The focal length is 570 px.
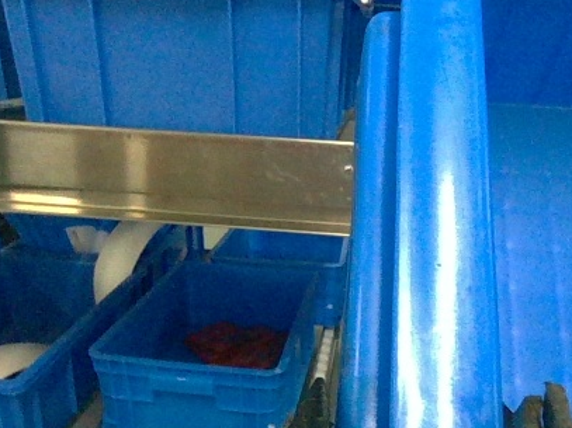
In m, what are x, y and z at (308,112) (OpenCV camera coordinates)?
(0.024, -0.101, 0.587)

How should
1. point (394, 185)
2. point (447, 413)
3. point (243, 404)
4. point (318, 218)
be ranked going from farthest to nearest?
point (243, 404) > point (318, 218) > point (394, 185) > point (447, 413)

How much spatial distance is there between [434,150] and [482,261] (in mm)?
21

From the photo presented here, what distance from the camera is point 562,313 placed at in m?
0.239

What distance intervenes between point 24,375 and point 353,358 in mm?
873

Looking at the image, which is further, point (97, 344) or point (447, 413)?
point (97, 344)

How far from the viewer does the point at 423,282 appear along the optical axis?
8.8 cm

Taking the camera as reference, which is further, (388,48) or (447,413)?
(388,48)

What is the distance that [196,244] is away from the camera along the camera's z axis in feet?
3.862

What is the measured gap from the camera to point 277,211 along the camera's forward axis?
0.590 meters

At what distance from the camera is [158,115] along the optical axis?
61.2 centimetres

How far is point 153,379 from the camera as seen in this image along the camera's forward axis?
86.2 centimetres

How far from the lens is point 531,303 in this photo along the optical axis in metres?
0.244

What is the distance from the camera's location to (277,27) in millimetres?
562

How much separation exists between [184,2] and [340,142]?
0.197 m

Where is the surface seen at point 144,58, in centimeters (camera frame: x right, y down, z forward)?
(-13.6, -15.1, 59.5)

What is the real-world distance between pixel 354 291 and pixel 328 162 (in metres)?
0.460

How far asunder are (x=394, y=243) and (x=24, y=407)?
0.896 meters

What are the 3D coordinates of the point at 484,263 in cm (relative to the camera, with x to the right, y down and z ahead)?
(3.3, 0.8, 9.1)

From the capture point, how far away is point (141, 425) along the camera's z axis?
904mm

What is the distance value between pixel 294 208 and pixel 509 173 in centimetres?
32.2

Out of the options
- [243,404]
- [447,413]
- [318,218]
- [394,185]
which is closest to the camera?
[447,413]

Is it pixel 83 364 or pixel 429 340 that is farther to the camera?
pixel 83 364
